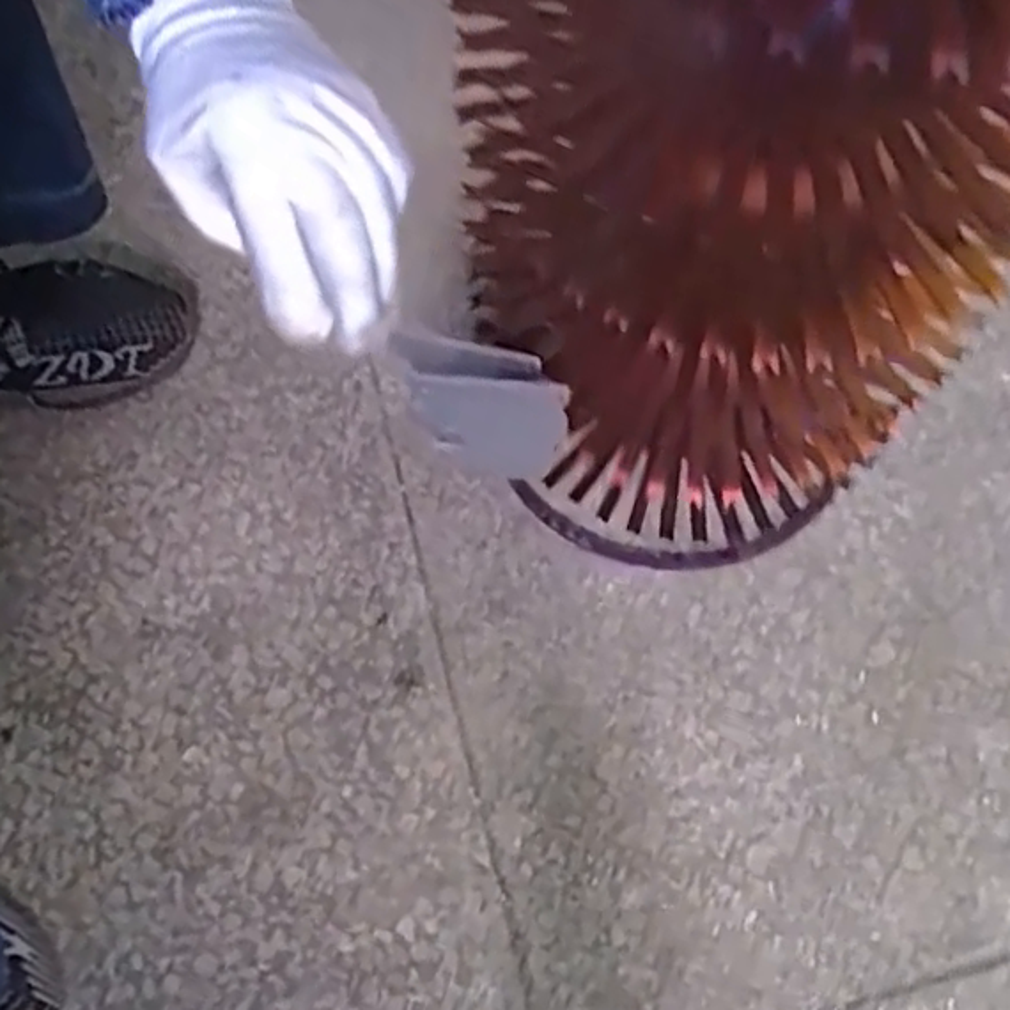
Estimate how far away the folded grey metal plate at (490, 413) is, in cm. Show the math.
Opposite edges: (389, 350), (568, 390)
True span ≈ 8.5 cm
Span in pixels = √((568 - 389)² + (390 - 350)²) = 183 px
Focal length ≈ 1040 px
Depth = focal length × true span / span in pixels = 1040 × 8.5 / 183 = 48.3 cm
